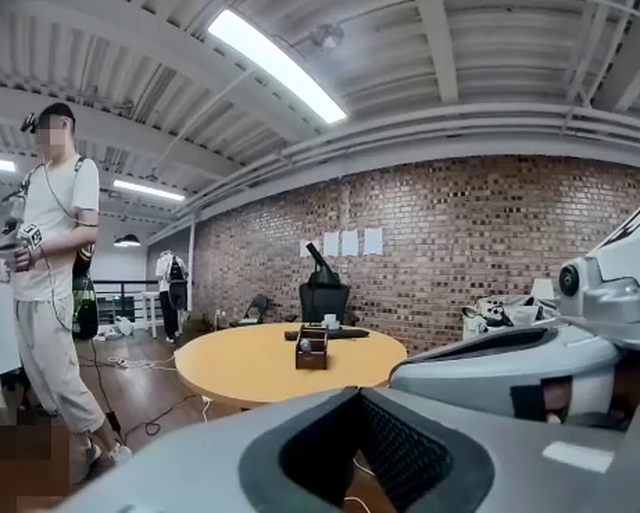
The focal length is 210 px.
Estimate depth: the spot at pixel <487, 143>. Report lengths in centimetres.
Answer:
Approximately 168.4 centimetres.
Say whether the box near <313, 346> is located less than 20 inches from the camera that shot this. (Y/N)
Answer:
N
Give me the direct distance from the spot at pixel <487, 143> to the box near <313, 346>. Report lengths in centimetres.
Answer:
I'd say 254.5 centimetres.
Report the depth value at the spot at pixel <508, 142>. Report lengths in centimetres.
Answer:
Around 155.3 centimetres.
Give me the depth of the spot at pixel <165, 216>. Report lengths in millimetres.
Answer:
Around 4865 millimetres.
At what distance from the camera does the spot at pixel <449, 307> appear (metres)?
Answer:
Its depth is about 1.751 metres.
